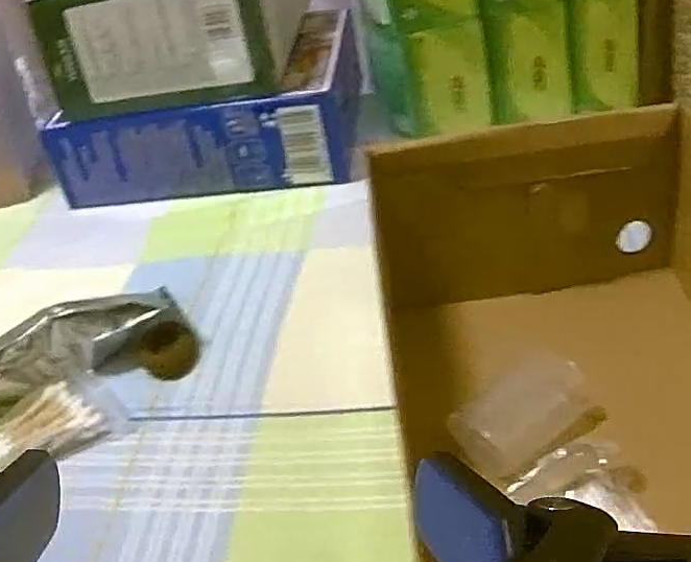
nearer the camera, the spot at pixel (599, 457) or the spot at pixel (493, 547) ... The spot at pixel (493, 547).
viewer distance to the spot at pixel (511, 460) ... 15.8 inches.
farthest of the spot at pixel (218, 176) and the spot at pixel (505, 140) ... The spot at pixel (218, 176).
3D dist the spot at pixel (505, 140) to the spot at pixel (493, 547) ... 15.1 inches.
farther one between the spot at pixel (542, 19) and the spot at pixel (537, 296) ... The spot at pixel (542, 19).
true distance the spot at pixel (542, 19) to the spot at pixel (537, 296) ... 10.0 inches.
